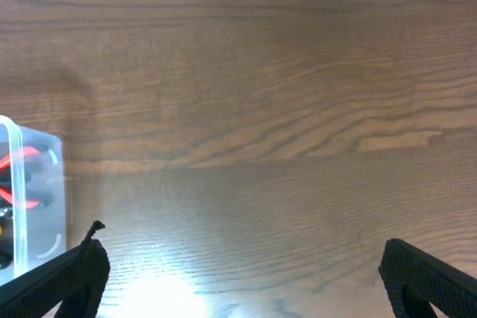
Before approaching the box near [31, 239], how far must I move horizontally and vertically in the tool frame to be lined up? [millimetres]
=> 217 to the left, 126 down
